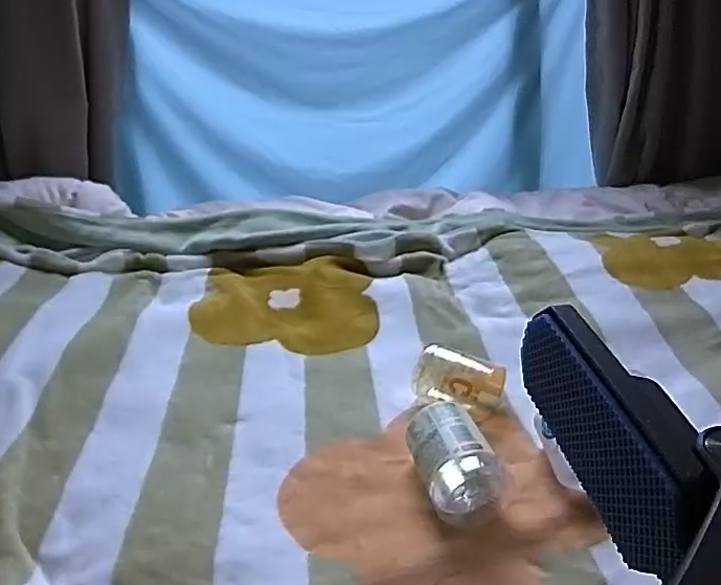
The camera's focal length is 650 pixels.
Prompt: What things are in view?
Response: A patterned bed cover, clear containers with labels, a dark gripper jaw, a blue cloth and dark curtains are in view.

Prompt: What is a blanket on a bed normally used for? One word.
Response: Warmth

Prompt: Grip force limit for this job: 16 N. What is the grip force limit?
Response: The grip force limit is 16 N.

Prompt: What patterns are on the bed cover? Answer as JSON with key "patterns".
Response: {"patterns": ["stripes", "flowers"]}

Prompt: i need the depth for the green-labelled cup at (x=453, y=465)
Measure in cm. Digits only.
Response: 51.3

